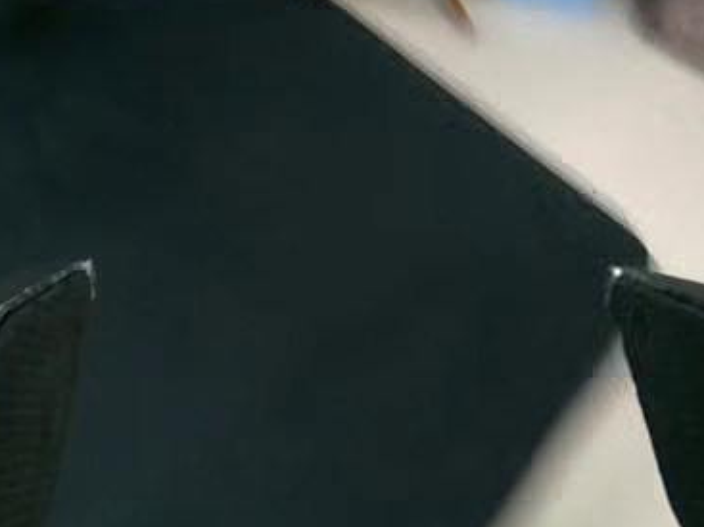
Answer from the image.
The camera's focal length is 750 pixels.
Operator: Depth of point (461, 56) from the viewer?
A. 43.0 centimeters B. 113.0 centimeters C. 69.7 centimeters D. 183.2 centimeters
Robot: A
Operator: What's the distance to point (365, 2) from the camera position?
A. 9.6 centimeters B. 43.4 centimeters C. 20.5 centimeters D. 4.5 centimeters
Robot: B
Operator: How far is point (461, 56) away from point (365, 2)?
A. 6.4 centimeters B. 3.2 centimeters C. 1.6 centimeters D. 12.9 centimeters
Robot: A
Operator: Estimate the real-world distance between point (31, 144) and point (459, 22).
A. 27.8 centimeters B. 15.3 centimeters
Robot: A
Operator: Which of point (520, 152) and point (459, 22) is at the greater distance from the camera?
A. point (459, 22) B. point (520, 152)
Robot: A
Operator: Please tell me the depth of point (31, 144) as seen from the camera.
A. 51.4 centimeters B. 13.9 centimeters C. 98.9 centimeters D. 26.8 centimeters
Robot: D
